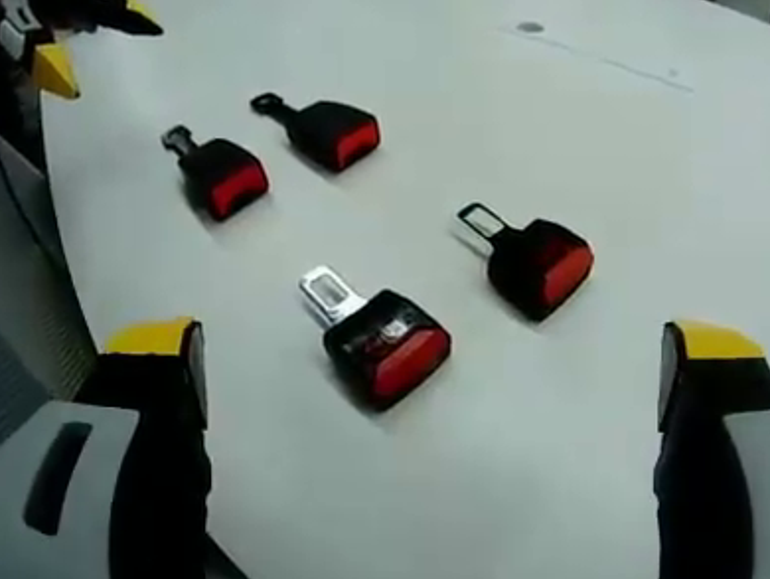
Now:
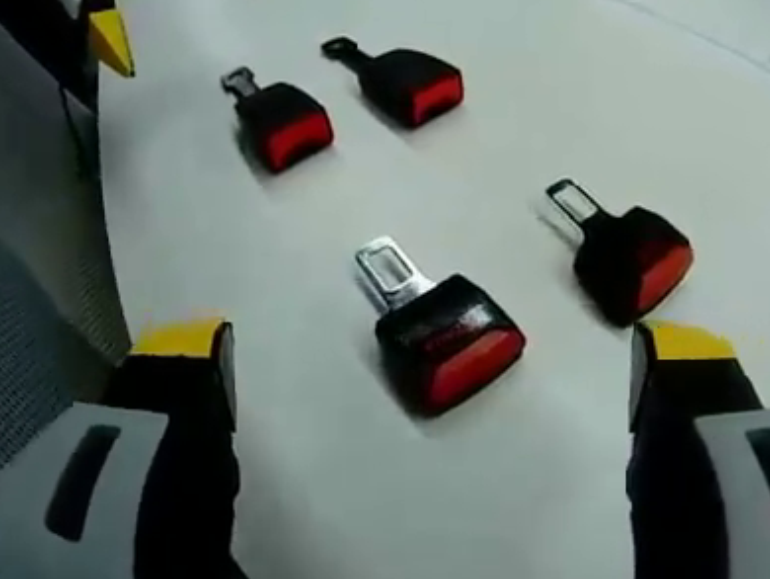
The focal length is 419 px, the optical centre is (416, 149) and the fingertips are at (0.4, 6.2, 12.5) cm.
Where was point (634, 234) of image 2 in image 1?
[536, 242]
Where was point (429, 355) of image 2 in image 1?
[370, 356]
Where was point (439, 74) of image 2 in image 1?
[357, 121]
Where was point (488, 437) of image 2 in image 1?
[430, 427]
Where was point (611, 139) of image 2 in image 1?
[516, 165]
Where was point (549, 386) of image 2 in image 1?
[478, 378]
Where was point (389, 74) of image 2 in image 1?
[314, 124]
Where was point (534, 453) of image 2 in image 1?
[473, 435]
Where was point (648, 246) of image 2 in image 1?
[549, 250]
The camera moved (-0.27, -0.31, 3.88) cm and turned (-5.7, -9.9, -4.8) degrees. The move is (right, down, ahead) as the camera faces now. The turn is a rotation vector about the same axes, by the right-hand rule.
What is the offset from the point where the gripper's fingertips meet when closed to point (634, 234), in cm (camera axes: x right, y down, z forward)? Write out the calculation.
Same point in image 1: (536, 242)
Lens distortion: too large to triangulate
Depth by eye ≈ 18.2 cm
Right of the camera ≈ 10.7 cm
Down from the camera ≈ 4.1 cm
Offset = (right, down, depth) - fingertips = (10.7, 4.1, 18.2) - (0.4, 6.2, 12.5) = (10.3, -2.1, 5.7) cm
Between the fingers? no
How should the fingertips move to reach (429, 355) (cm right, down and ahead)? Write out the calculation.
Same point in image 1: (370, 356)
Lens distortion: noticeable, but triangulation still works here
With the camera's turn undone = (370, 356) rotated by (5.7, 9.9, 4.8) degrees = (428, 304)
Shift in y = 304 - 355 = -51 px
Pixels from centre = 304 - 149 = 155 px
Depth = (focal length × move down - pixels from centre × move ahead) / shift = (419 × (-0.31) - 155 × 3.88) / (-51) = (-129.89 - 601.4) / (-51) = -731.29 / (-51) = 14.3 cm
Right of the camera ≈ 0.5 cm
Down from the camera ≈ 7.7 cm
Offset = (right, down, depth) - fingertips = (0.5, 7.7, 14.3) - (0.4, 6.2, 12.5) = (0.1, 1.5, 1.8) cm
Between the fingers? no
